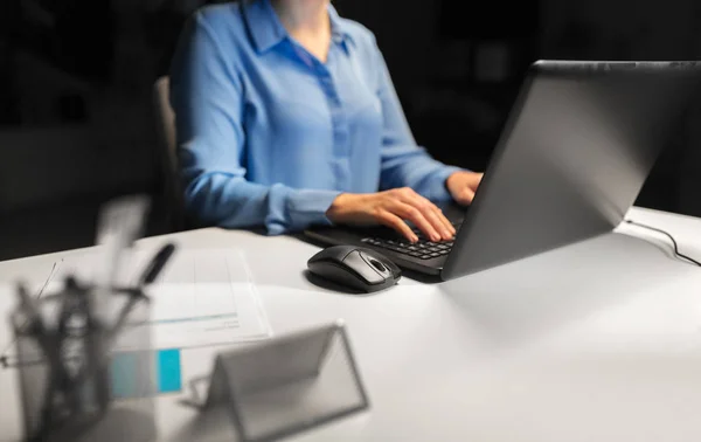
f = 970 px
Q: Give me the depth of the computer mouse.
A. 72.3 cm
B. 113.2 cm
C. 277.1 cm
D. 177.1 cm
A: B. 113.2 cm
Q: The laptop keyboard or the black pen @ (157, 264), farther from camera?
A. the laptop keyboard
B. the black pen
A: A. the laptop keyboard
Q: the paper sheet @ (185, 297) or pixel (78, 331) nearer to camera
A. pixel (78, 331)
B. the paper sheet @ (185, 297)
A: A. pixel (78, 331)
